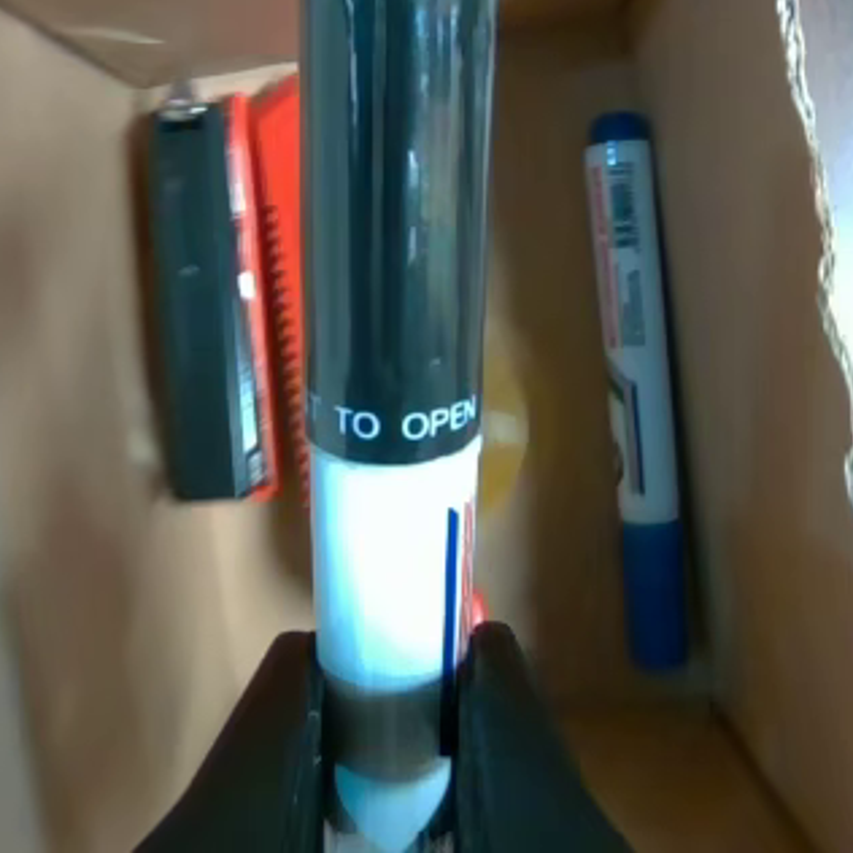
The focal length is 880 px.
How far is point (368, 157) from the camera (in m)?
0.07
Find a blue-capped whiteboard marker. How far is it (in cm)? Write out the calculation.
Position in the image: (619, 141)
Edges: (615, 114), (660, 669)
Span in pixels = √((660 - 615)² + (669 - 114)²) = 557 px
Actual span ≈ 13.9 cm
Depth = focal length · actual span / span in pixels = 880 · 13.9 / 557 = 22.0 cm
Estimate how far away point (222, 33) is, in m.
0.19
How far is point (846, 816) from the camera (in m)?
0.15
